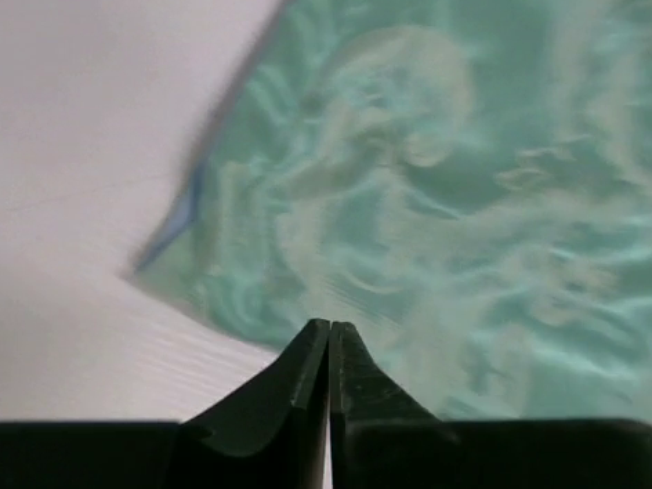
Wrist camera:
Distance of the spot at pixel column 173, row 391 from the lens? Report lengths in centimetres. Roughly 25.9 centimetres
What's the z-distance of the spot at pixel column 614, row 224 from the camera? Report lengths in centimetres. Roughly 36.5 centimetres
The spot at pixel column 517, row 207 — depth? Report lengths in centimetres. Roughly 33.1 centimetres
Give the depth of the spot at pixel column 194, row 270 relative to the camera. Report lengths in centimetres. Roughly 25.7 centimetres
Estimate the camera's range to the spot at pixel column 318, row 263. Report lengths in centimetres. Roughly 28.1 centimetres
